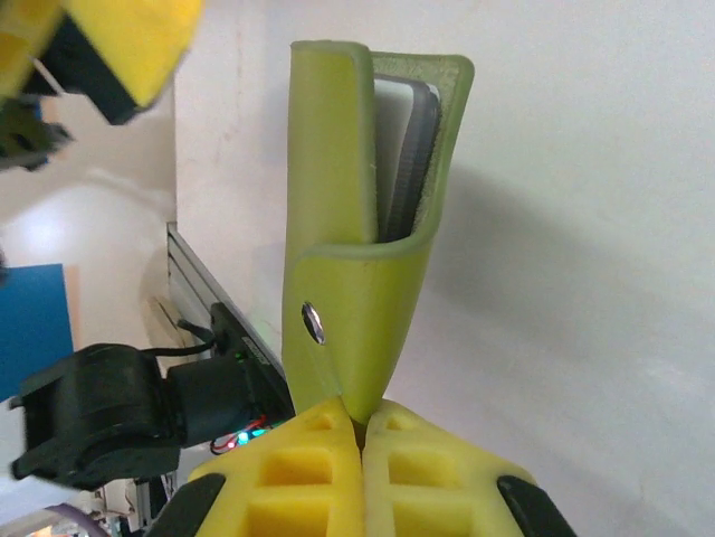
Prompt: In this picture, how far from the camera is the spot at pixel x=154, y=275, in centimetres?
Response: 59.8 cm

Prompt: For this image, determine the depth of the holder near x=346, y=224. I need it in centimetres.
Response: 8.1 cm

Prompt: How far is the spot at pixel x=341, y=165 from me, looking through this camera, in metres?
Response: 0.081 m

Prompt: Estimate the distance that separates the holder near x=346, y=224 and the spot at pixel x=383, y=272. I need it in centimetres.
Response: 1.5 cm

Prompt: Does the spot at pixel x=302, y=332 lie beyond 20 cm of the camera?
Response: no

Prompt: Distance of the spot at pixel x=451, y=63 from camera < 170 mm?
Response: yes

